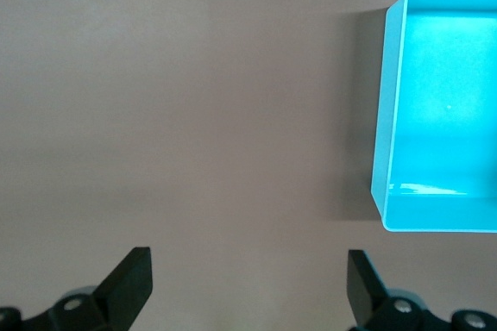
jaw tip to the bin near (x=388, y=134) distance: 33.4 cm
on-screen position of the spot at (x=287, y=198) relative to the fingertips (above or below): above
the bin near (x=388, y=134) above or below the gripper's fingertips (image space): above
